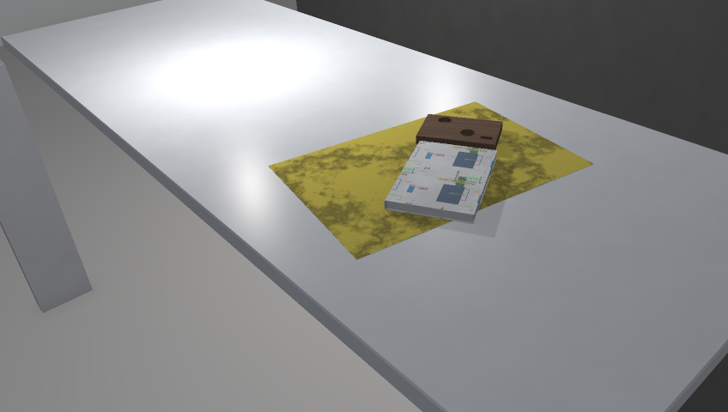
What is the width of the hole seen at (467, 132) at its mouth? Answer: 1 inch
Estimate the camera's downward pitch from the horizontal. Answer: 34°
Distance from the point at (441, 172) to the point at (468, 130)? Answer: 6 inches
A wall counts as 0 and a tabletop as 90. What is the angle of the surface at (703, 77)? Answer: 0°
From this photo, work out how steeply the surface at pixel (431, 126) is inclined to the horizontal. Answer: 0°
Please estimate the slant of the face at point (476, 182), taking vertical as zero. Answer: 90°
